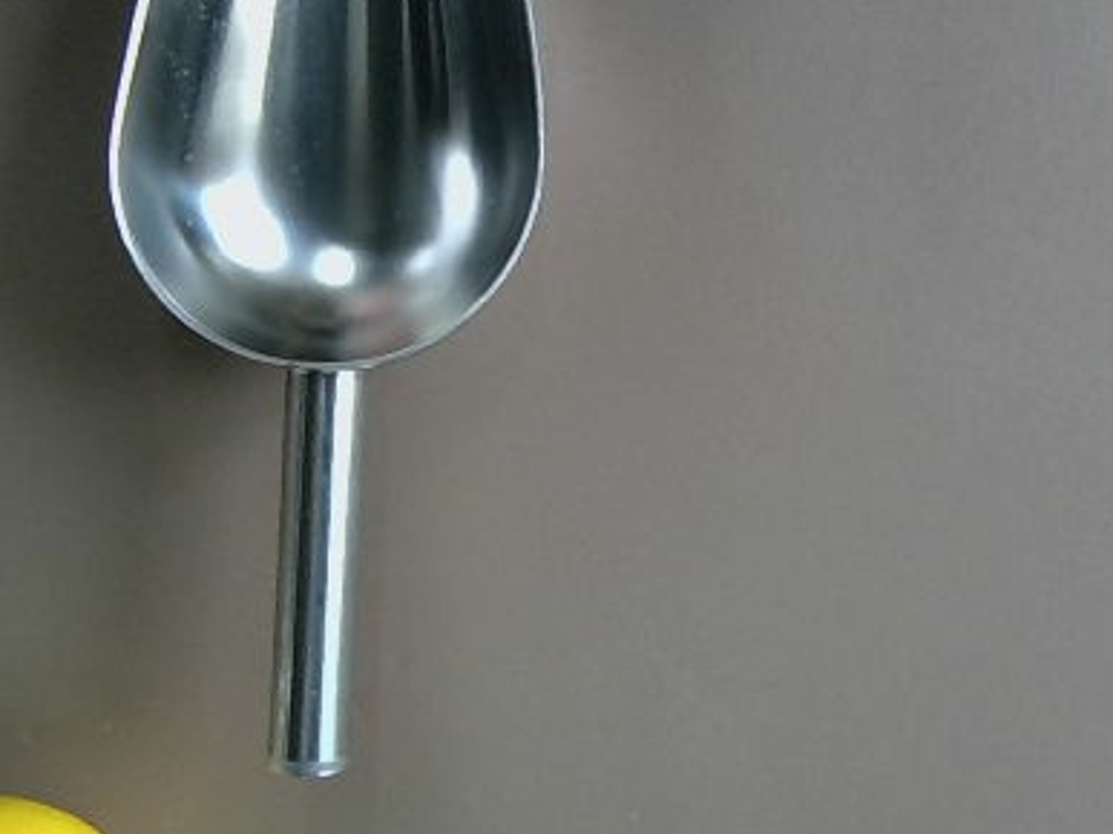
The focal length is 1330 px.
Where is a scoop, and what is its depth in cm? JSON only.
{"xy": [323, 139], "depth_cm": 32.4}
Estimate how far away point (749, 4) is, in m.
0.334
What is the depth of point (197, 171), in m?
0.313
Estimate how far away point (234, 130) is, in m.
0.318
